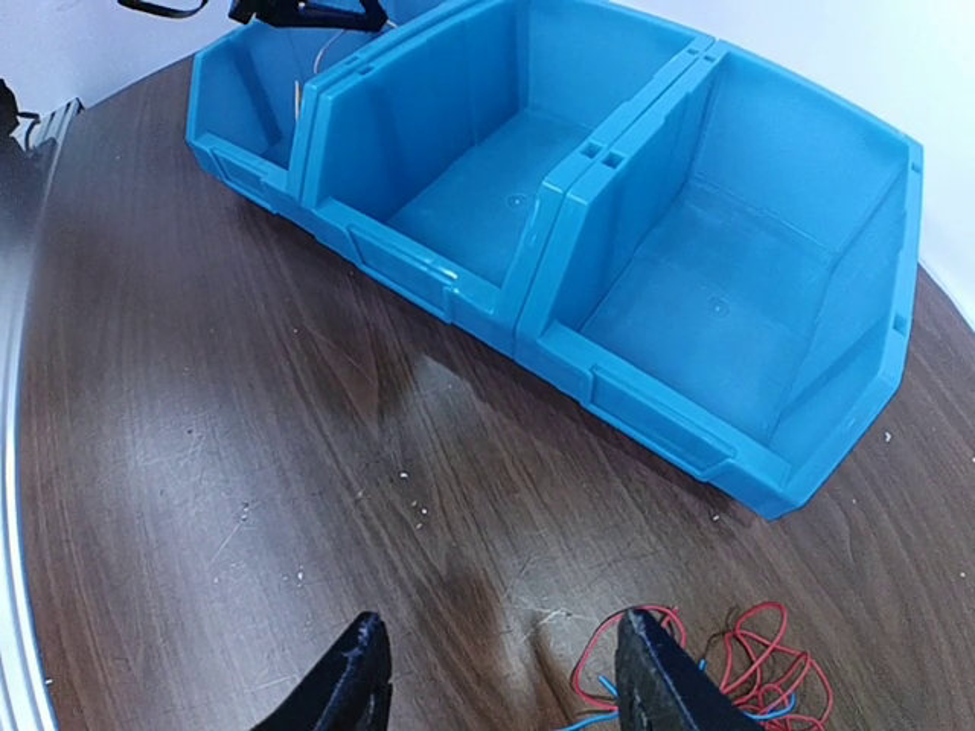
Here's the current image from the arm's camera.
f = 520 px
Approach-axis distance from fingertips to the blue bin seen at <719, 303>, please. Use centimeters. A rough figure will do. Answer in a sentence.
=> The blue bin seen at <719, 303> lies ahead of the gripper tips, along the gripper axis, by 23 cm.
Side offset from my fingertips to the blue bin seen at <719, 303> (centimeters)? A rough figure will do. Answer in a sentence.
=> Centering the tool tip on the blue bin seen at <719, 303> calls for a sideways translation of 14 cm right.
